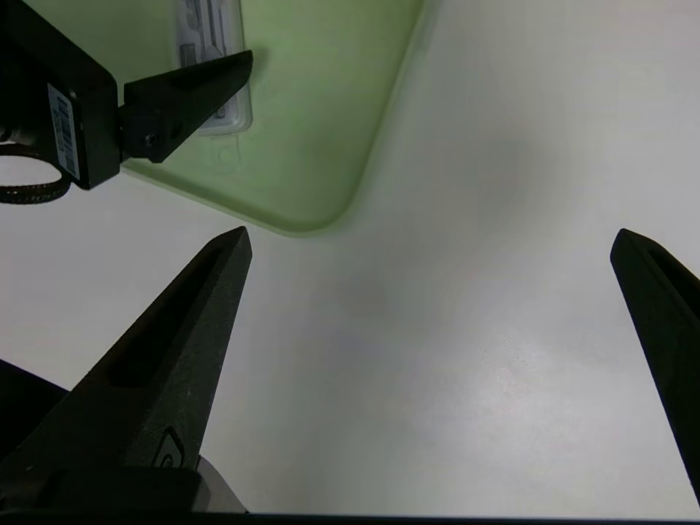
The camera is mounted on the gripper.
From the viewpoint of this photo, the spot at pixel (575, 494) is 23.3 cm away.
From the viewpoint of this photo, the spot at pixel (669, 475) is 22.1 cm away.
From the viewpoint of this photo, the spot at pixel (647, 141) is 21.3 cm away.
